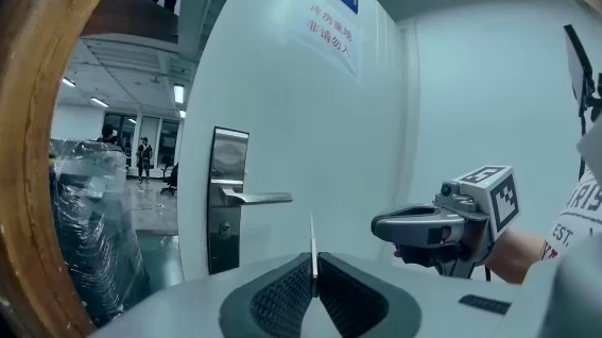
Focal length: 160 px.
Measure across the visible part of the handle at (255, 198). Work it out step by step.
Actual span ≈ 13.2 cm
Edges: (221, 195), (288, 202)
Span in pixels = √((288 - 221)² + (202 - 195)²) = 67 px
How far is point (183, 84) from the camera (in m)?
2.226
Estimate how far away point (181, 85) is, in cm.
219.4
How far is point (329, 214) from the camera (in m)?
0.514
